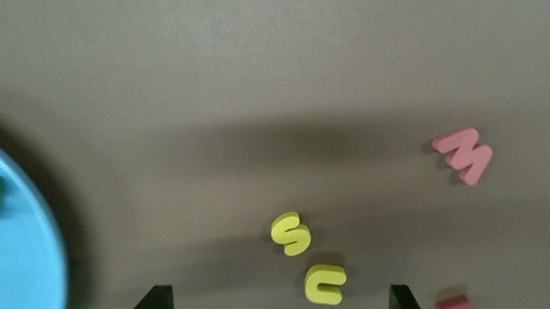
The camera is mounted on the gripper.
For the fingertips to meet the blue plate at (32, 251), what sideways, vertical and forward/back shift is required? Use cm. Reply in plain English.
Roughly 14.3 centimeters to the left, 0.4 centimeters up and 4.0 centimeters forward.

